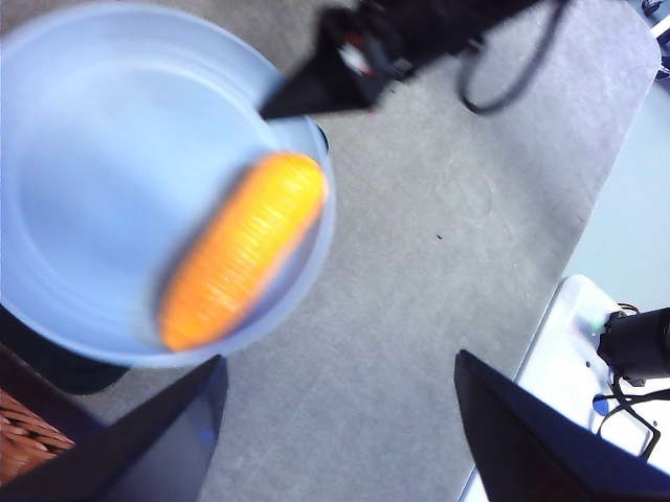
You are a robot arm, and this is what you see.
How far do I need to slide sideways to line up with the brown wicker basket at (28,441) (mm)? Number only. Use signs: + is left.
155
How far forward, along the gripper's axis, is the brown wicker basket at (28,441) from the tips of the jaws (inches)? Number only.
3.1
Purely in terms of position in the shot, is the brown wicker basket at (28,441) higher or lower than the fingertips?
lower
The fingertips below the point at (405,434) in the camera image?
no
